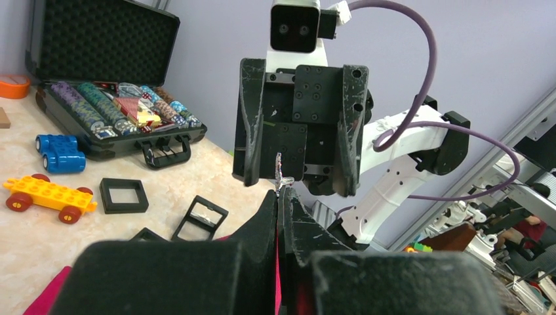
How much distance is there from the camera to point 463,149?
46.7cm

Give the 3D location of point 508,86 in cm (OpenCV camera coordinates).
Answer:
(58.1, -18.2, 72.1)

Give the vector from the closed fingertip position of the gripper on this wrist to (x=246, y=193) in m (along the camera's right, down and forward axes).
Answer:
(-0.098, 0.077, 0.617)

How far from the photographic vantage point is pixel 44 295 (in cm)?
34.7

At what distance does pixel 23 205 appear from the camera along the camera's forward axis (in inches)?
16.08

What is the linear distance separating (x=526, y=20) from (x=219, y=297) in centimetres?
93.1

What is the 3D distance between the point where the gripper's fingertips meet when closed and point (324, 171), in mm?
107

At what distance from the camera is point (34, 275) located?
36.0cm

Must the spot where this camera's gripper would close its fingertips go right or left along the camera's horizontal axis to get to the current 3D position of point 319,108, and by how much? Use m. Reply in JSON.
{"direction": "right", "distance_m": 0.031}

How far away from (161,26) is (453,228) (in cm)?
110.2

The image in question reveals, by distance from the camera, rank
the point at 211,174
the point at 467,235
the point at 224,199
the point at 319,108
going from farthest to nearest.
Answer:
the point at 467,235 > the point at 211,174 > the point at 224,199 > the point at 319,108

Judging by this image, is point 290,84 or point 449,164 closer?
point 290,84

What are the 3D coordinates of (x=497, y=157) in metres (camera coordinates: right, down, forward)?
(0.593, 0.001, 0.774)

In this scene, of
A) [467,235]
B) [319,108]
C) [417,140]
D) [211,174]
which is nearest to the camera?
[319,108]

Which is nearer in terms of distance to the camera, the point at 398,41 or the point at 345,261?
the point at 345,261

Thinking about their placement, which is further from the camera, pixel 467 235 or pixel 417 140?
pixel 467 235

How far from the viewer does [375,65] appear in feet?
2.491

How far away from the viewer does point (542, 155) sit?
81.6 centimetres

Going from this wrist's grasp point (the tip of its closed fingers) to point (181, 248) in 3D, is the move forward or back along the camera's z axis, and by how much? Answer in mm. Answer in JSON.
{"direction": "back", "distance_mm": 115}

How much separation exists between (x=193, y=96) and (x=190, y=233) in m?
0.499

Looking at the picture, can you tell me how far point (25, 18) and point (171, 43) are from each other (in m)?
0.323

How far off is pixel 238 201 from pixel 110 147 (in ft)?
1.019

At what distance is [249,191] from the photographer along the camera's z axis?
0.778 metres

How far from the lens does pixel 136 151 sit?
2.064 ft

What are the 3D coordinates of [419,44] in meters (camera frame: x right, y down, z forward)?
(0.352, -0.290, 0.724)

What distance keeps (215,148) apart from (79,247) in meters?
0.484

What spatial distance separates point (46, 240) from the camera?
1.311 ft
